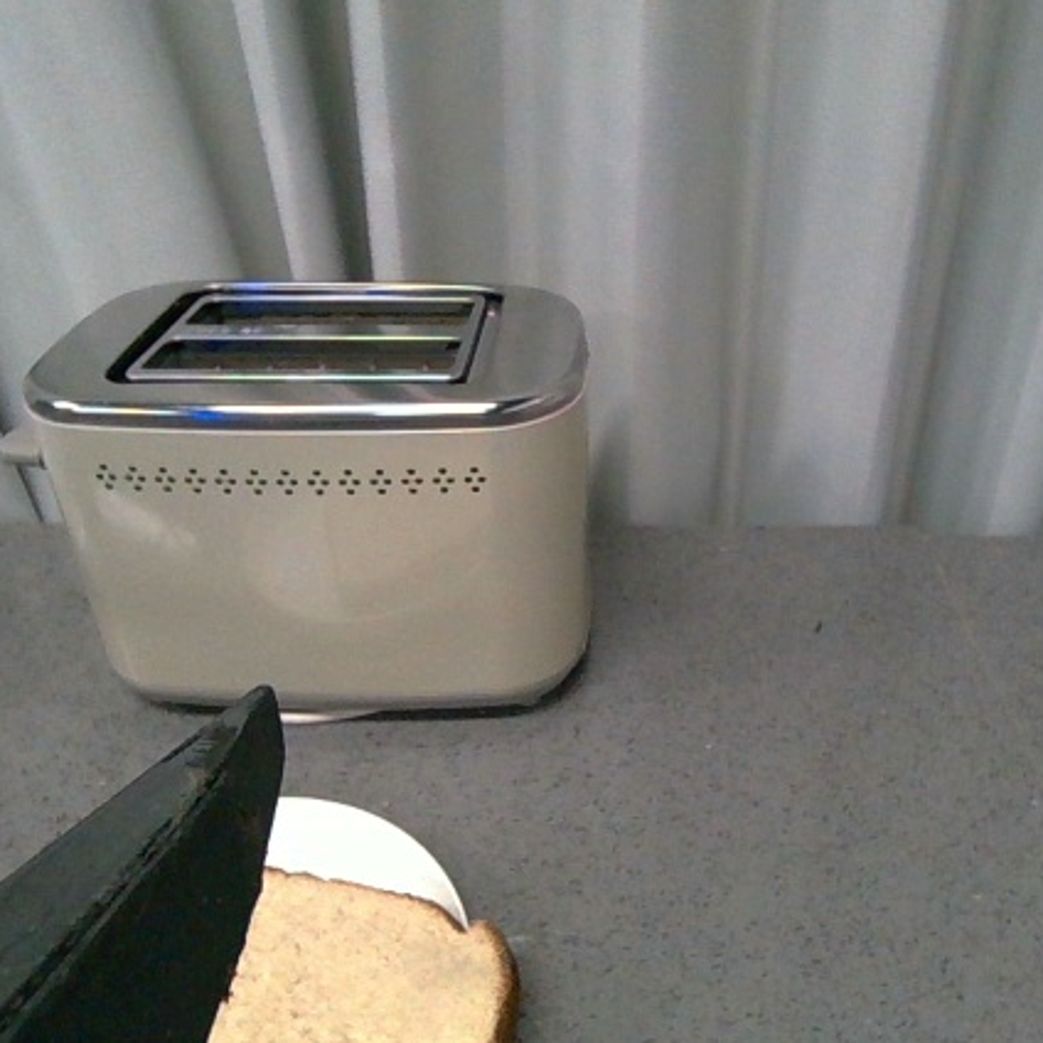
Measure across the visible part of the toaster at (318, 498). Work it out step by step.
Physical size ≈ 23.7 cm
Edges: (57, 498), (586, 498)
Apparent size = 586 − 57 = 529 px
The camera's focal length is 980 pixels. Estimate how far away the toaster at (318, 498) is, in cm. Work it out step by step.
Distance = focal length × physical size / apparent size = 980 × 23.7 / 529 = 43.9 cm
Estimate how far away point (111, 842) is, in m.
0.074
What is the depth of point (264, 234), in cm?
59.0
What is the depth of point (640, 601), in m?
0.585
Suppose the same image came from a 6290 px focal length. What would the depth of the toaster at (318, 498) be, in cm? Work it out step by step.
Distance = focal length × physical size / apparent size = 6290 × 23.7 / 529 = 281.8 cm
